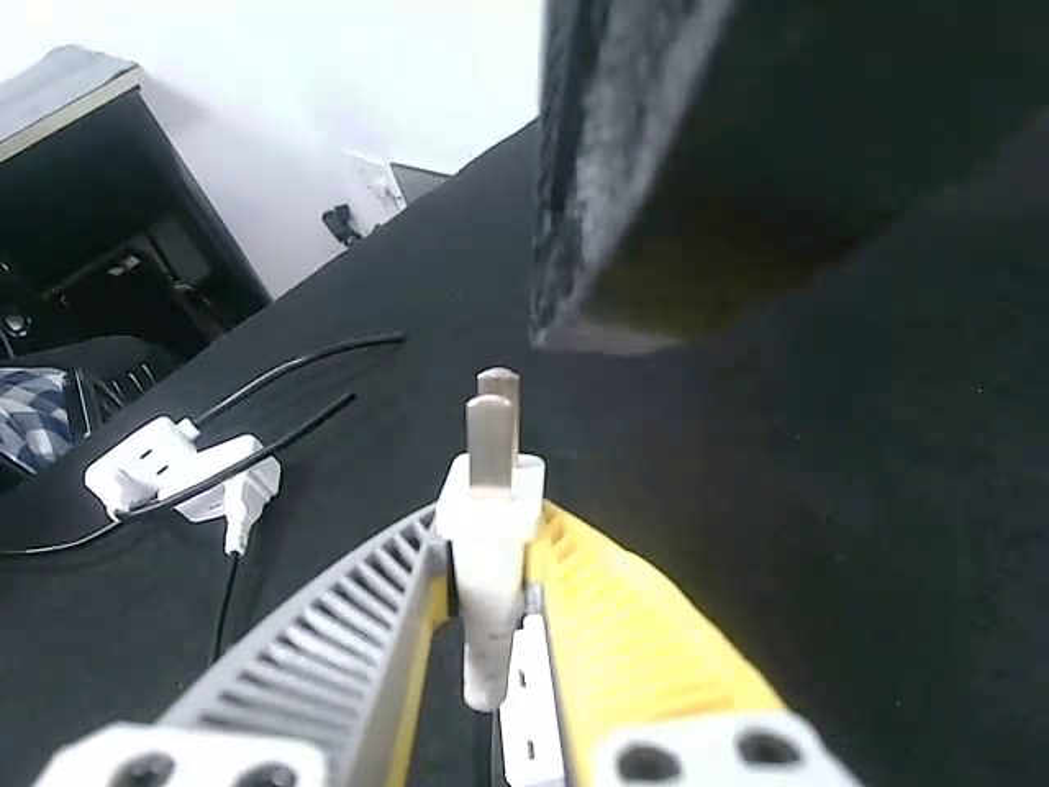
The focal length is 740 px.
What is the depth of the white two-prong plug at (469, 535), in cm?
11.4
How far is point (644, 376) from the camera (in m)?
0.351
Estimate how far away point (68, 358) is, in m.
0.825
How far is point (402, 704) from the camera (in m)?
0.090
